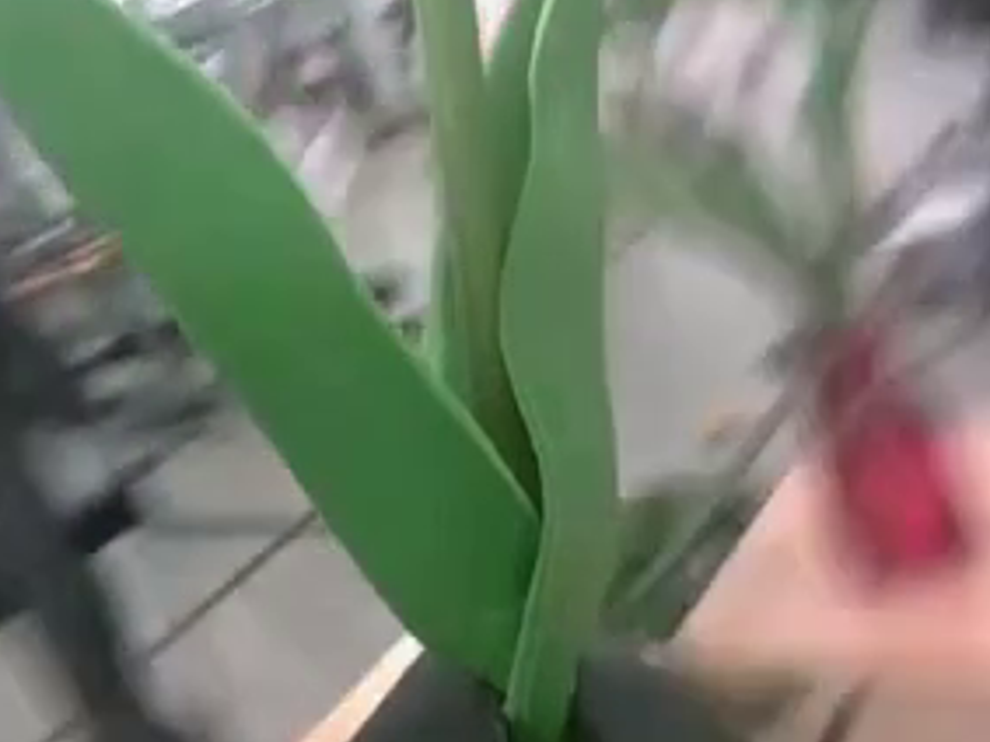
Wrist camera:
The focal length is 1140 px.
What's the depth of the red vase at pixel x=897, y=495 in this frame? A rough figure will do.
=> roughly 47 cm
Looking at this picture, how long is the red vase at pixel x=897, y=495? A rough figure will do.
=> roughly 11 cm
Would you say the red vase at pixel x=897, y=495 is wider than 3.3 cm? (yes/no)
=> yes
